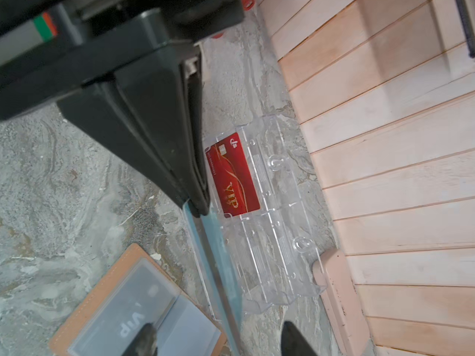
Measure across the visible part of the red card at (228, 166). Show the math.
Actual size ≈ 8.7 cm
Edge pixels: (220, 140), (243, 213)
Size in pixels = sqrt((243 - 220)^2 + (213 - 140)^2) = 77 px
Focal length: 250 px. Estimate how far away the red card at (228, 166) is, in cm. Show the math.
Depth = focal length * actual size / size in pixels = 250 * 8.7 / 77 = 28.2 cm
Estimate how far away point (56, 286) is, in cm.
21.9
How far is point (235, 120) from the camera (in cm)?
39.6
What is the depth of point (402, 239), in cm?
47.7
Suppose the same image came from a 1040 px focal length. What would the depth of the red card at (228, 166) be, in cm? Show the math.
Depth = focal length * actual size / size in pixels = 1040 * 8.7 / 77 = 117.5 cm
